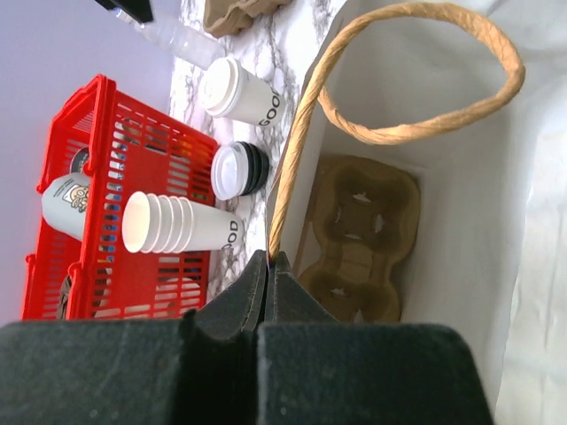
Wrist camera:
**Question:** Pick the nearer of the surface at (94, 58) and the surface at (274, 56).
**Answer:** surface at (274, 56)

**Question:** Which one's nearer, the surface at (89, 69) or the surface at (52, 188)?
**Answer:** surface at (52, 188)

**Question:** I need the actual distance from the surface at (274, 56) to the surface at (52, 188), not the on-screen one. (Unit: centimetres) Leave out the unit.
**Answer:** 43.6

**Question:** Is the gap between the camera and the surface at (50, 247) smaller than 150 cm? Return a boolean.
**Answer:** True

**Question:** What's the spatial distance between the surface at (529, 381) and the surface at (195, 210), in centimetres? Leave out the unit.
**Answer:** 45.4

